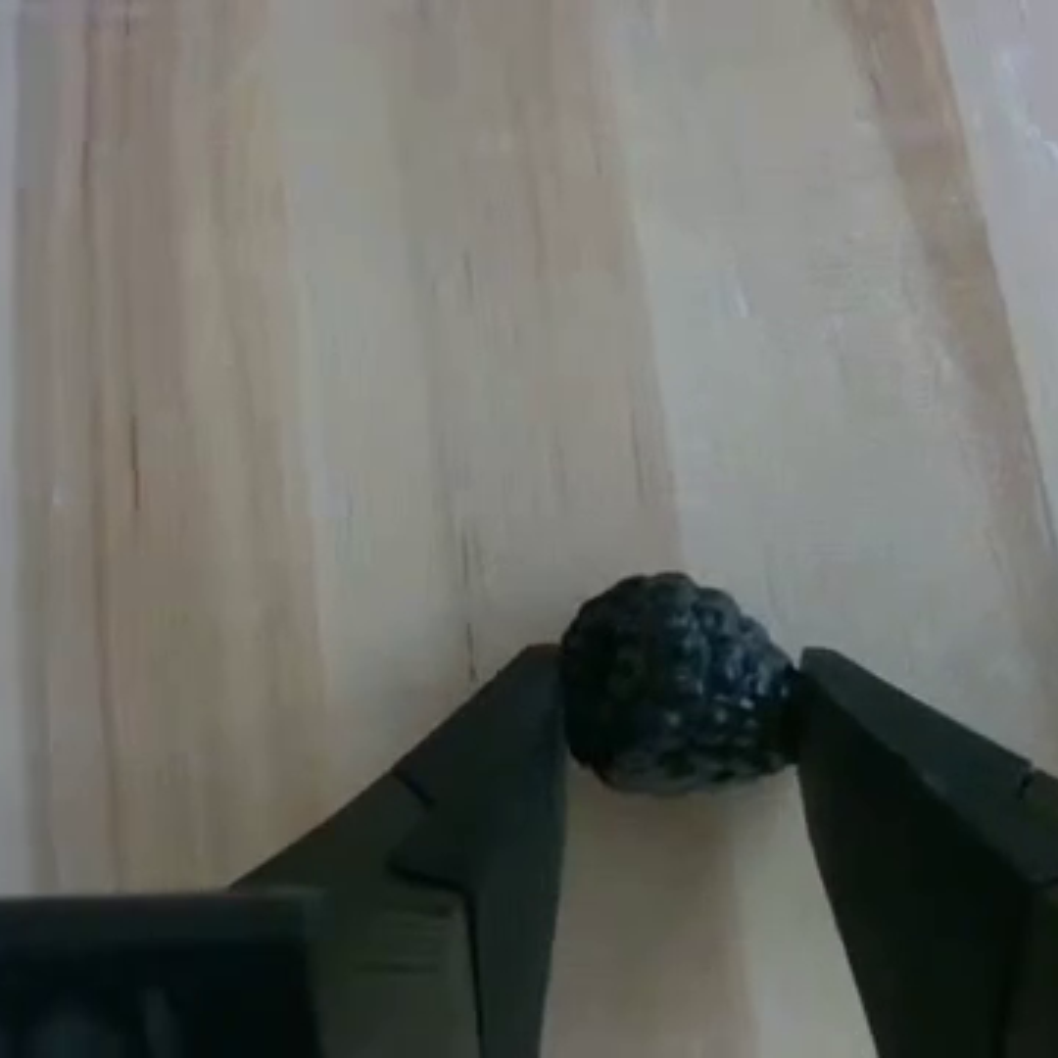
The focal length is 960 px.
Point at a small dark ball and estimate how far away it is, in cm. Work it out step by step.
Location: (671, 662)
Endpoints: (677, 574), (677, 792)
Span in the image = 792 − 574 = 218 px
Actual span ≈ 2.3 cm
Depth = focal length × actual span ÷ span in the image = 960 × 2.3 ÷ 218 = 10.1 cm
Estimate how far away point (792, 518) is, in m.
0.117
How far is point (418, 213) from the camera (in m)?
0.123
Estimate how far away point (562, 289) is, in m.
0.121
